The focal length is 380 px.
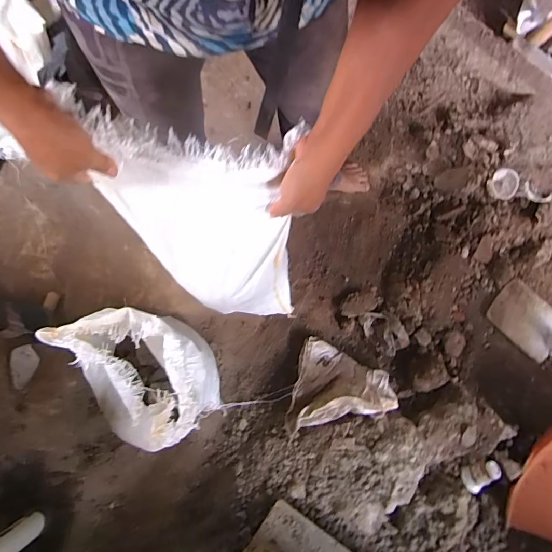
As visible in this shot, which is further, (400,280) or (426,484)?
(400,280)

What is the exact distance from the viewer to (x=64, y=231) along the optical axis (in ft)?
3.82

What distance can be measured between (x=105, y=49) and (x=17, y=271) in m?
0.86

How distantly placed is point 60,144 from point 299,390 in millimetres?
840

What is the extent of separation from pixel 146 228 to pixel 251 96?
876 mm

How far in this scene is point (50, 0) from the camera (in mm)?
1188

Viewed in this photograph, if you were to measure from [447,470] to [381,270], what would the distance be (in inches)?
22.30

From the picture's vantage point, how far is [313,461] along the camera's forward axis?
97.9 cm

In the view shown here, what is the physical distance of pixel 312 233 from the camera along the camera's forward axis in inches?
47.42

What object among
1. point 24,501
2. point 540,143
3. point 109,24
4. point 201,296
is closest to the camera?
point 109,24

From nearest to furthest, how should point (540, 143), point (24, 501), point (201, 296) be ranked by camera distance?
point (201, 296) → point (24, 501) → point (540, 143)

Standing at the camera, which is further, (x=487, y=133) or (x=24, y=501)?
(x=487, y=133)

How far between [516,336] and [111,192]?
117.5 cm

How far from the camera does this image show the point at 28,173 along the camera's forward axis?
1.18 metres

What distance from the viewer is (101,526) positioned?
96.2cm

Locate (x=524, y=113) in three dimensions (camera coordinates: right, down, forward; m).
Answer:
(0.787, -0.513, 1.214)

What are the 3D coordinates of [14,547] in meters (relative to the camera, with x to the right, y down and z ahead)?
(-0.554, 0.575, 0.814)

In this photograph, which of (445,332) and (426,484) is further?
(445,332)

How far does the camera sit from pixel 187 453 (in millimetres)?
1030

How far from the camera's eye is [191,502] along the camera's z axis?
0.98 m

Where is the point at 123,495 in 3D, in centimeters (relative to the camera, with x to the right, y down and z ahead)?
(-39.5, 56.7, 99.2)

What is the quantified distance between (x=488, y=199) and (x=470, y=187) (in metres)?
0.08

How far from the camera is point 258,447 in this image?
1.00 meters
